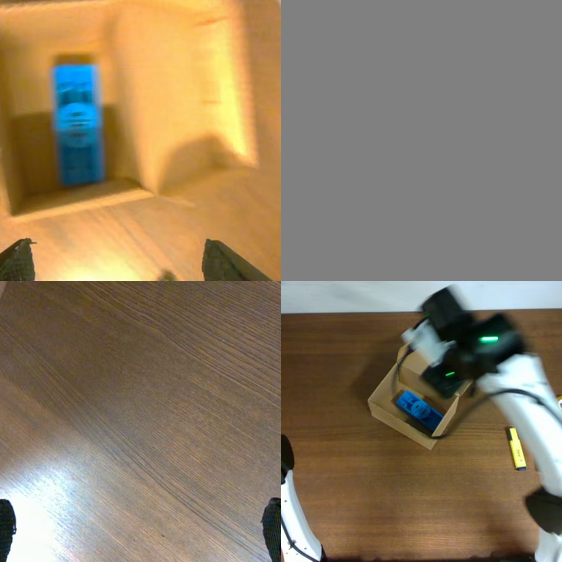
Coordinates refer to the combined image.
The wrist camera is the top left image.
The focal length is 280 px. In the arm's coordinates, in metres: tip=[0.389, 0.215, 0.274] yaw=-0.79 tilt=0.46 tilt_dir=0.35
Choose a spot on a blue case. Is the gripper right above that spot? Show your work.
Blue case: at (77, 126)
Going straight down, the gripper lands at: (79, 175)
Gap right in the picture ~ -0.001 m
Gap up in the picture ~ 0.063 m
Picture right, in the arm's axes = (cos(yaw), sin(yaw)) = (cos(-0.79), sin(-0.79)) = (0.704, -0.710)
Picture up, in the arm's axes = (-sin(yaw), cos(yaw)) = (0.710, 0.704)
Move = gap right * picture right + gap up * picture up = -0.001 * (0.704, -0.710) + 0.063 * (0.710, 0.704) = (0.044, 0.045) m
New position = tip + move = (0.389, 0.215) + (0.044, 0.045) = (0.433, 0.260) m
Length of the move = sqrt(0.044**2 + 0.045**2) = 0.063 m
Lined up (within 0.02 m)? 0.063 >= 0.02, so no
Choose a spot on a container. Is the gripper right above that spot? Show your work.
Container: at (182, 99)
Going straight down, the gripper lands at: (79, 175)
Gap right in the picture ~ 0.121 m
Gap up in the picture ~ 0.094 m
Picture right, in the arm's axes = (cos(yaw), sin(yaw)) = (cos(-0.79), sin(-0.79)) = (0.704, -0.710)
Picture up, in the arm's axes = (-sin(yaw), cos(yaw)) = (0.710, 0.704)
Move = gap right * picture right + gap up * picture up = 0.121 * (0.704, -0.710) + 0.094 * (0.710, 0.704) = (0.152, -0.020) m
New position = tip + move = (0.389, 0.215) + (0.152, -0.020) = (0.541, 0.195) m
Length of the move = sqrt(0.152**2 + (-0.020)**2) = 0.153 m
Lined up (within 0.02 m)? 0.153 >= 0.02, so no
